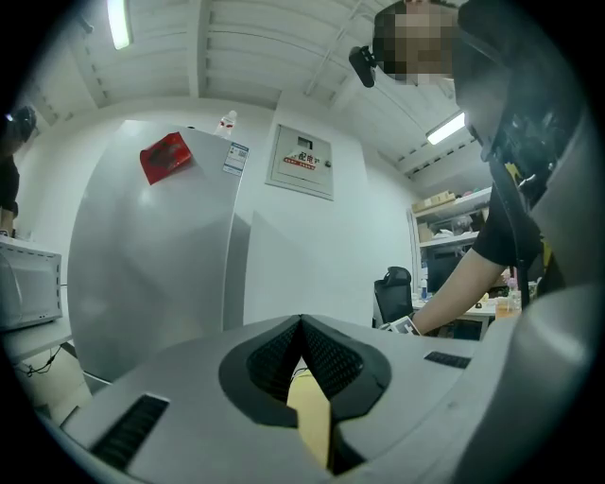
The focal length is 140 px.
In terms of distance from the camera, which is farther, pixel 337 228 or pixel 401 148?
pixel 401 148

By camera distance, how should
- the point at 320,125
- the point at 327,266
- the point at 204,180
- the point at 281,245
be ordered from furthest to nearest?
the point at 320,125 → the point at 327,266 → the point at 281,245 → the point at 204,180

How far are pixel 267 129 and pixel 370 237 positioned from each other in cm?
129.5

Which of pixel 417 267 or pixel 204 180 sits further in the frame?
pixel 417 267

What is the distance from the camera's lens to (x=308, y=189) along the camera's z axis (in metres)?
0.88

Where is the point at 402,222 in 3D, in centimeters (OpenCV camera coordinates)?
(131.9, -28.2, 166.2)

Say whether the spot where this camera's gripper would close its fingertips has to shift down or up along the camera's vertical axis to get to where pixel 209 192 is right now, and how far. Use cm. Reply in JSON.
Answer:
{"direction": "up", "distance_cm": 20.4}

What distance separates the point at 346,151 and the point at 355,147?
185mm

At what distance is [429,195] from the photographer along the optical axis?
6.853ft

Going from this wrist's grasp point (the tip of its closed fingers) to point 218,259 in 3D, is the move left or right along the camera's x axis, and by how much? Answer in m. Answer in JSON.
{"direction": "left", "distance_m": 0.239}

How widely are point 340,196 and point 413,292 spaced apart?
1665 millimetres

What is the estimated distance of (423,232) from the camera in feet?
5.09

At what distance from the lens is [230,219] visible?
389mm

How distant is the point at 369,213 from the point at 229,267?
1.05 meters

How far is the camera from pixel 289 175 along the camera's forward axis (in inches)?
33.12

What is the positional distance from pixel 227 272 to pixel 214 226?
14.77 inches

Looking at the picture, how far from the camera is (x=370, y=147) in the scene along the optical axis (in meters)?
1.69

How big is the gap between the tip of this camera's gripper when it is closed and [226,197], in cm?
41.3

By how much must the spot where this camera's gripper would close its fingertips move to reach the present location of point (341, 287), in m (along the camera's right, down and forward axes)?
(0.238, 0.224, 0.752)

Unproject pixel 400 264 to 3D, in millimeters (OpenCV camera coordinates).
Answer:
(1164, 243, 1504)

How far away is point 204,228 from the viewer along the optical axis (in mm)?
346

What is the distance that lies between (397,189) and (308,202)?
1701 millimetres

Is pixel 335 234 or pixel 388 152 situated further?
pixel 388 152

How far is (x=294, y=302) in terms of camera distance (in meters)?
0.73

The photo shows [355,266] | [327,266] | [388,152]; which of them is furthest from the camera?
[388,152]

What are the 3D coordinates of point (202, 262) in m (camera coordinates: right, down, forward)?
(-0.267, 0.049, 0.336)

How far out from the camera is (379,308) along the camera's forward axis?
935 mm
